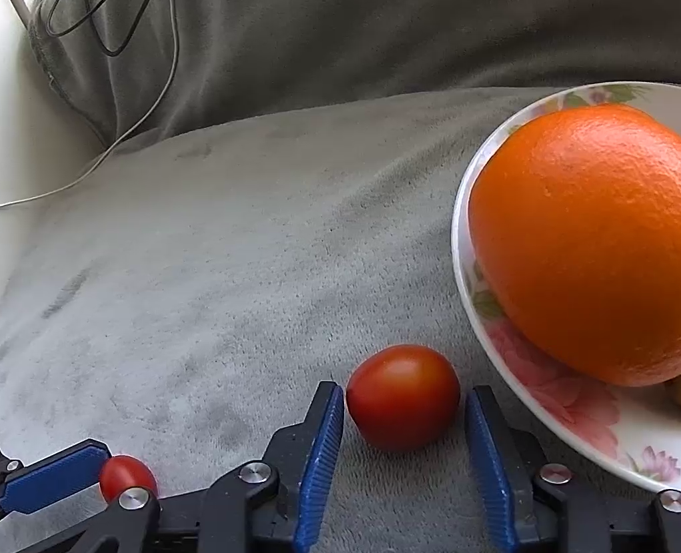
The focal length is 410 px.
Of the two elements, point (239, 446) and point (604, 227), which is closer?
point (604, 227)

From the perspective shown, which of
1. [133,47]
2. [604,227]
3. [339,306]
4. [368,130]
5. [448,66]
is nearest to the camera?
[604,227]

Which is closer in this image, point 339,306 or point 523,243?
point 523,243

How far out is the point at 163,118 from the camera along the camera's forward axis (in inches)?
13.62

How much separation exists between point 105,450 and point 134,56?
32.1 centimetres

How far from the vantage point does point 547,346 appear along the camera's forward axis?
8.0 centimetres

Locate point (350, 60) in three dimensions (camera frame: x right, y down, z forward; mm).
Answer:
(3, -150, 259)

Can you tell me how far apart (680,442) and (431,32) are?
0.256 metres

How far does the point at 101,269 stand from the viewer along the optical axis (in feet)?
0.795

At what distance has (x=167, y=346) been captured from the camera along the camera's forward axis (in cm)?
17.9

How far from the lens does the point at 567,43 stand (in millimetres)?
198

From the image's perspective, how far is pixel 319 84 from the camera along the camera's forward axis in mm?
280

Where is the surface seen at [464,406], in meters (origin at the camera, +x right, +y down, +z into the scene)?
(0.037, 0.040, 0.117)

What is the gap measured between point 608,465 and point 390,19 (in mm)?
263

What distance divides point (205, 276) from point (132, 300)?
0.174 ft

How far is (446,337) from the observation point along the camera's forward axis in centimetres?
13.4

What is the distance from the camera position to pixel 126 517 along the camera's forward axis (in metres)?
0.062

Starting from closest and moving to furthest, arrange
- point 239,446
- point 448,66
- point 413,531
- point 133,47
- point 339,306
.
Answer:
point 413,531 < point 239,446 < point 339,306 < point 448,66 < point 133,47

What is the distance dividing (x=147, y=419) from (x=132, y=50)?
308 mm

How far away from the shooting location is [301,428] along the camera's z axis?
0.096 metres

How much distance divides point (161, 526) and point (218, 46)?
1.012 feet

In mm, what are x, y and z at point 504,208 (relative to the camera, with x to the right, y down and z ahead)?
(34, -15, 81)

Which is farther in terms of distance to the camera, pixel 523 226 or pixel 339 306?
pixel 339 306
